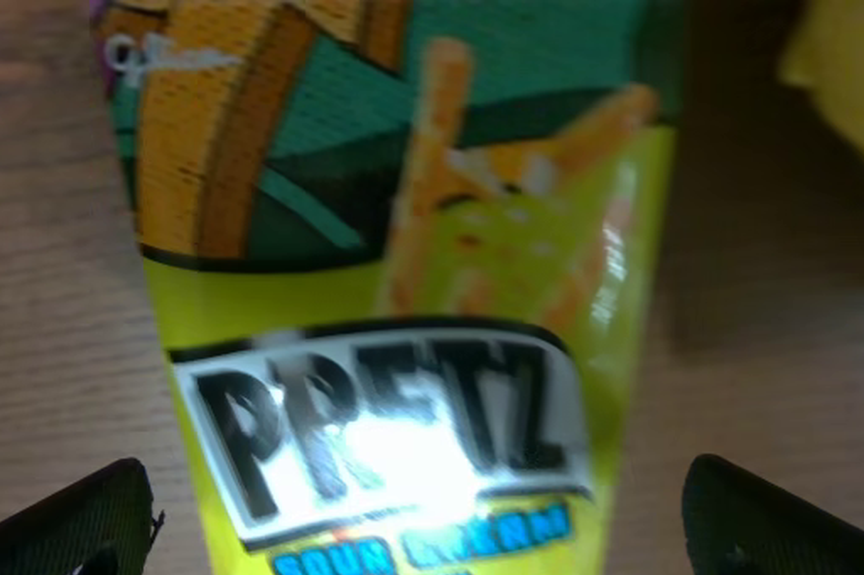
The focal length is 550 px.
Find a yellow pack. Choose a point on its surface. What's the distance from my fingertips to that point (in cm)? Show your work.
Where the fingertips would meet: pixel (407, 502), depth ≈ 9.5 cm
Yellow pack: pixel (397, 152), depth ≈ 7.4 cm
Forward = object depth - fingertip depth = 7.4 - 9.5 = -2.1 cm
Right of the fingertips ≈ -0.1 cm
Down from the fingertips ≈ -5.5 cm
Distance = √(forward² + right² + down²) = √((-2.1)² + (-0.1)² + (-5.5)²) = 5.9 cm
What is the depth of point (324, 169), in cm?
7.5
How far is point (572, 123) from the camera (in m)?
0.072
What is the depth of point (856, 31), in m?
0.072
